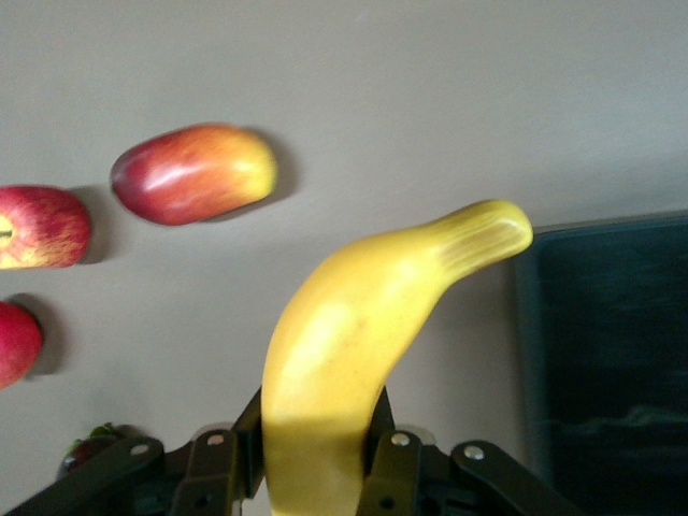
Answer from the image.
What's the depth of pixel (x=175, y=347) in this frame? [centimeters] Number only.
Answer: 36
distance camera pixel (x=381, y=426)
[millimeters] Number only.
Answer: 130
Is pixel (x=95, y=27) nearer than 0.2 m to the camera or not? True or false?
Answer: false
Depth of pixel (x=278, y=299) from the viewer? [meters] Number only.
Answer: 0.33
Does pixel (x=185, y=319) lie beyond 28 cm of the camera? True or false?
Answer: true
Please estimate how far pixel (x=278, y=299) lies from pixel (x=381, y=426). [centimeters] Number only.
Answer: 22
